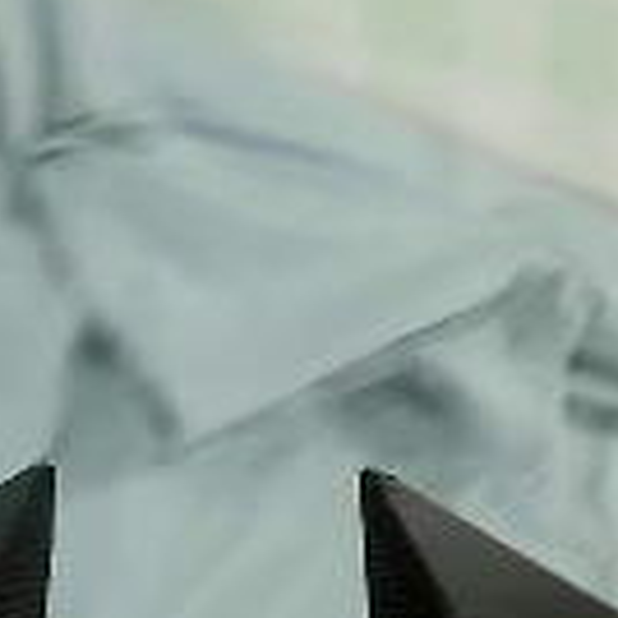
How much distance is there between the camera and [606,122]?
435 mm

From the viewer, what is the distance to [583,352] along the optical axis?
43.5cm

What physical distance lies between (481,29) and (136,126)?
0.453ft

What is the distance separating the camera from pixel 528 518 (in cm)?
42.6

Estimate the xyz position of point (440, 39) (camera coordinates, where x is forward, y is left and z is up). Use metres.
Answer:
(0.393, -0.045, 0.094)

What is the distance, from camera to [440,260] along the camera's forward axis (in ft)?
1.306

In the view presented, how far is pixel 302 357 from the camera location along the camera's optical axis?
371 millimetres

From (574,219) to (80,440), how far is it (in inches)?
8.21

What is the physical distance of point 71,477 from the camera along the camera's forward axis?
0.331 m

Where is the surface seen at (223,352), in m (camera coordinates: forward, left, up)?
(0.356, 0.027, -0.014)

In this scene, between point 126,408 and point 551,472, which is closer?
point 126,408

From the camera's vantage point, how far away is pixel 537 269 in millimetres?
421

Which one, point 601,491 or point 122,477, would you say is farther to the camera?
point 601,491

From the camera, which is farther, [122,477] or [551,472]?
[551,472]

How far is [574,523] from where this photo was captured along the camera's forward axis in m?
0.438

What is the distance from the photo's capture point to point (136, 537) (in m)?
0.344

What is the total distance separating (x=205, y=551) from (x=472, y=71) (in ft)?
0.630

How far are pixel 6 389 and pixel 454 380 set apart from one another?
0.164m

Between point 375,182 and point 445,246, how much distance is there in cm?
3.7

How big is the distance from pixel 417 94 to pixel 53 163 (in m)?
0.134

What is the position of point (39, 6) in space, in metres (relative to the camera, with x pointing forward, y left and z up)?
(0.319, 0.078, 0.088)
